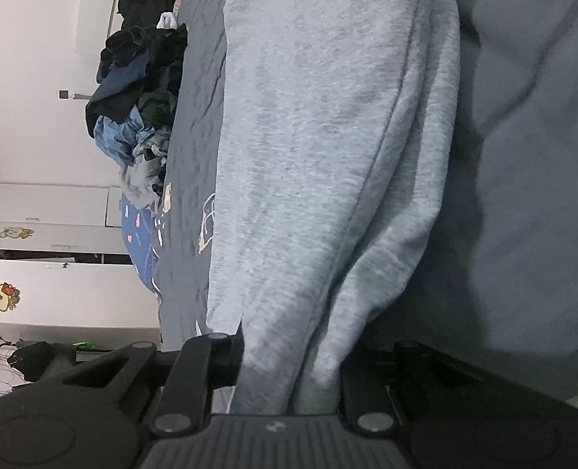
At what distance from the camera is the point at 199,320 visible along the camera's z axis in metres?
0.425

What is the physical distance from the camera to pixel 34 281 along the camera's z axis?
150.1 cm

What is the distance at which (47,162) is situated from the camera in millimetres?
1884

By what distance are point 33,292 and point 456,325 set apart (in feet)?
6.638

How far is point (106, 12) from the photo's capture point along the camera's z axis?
1.251 m

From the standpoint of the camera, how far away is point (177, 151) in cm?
62.4

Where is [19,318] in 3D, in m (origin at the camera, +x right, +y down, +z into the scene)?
(-1.477, 0.462, 1.433)

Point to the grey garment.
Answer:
[325, 135]

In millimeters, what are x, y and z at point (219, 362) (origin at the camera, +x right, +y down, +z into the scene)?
(-19, 35, 89)

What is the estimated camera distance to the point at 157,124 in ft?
2.480

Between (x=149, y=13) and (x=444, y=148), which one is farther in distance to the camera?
(x=149, y=13)

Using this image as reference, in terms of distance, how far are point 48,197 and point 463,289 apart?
99.71 inches

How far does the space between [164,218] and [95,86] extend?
4.799ft

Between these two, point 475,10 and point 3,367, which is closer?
point 475,10

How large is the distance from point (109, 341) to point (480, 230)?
2.120 meters

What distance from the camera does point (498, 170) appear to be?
9.7 centimetres

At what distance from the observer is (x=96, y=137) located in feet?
2.622

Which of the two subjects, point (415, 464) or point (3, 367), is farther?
point (3, 367)
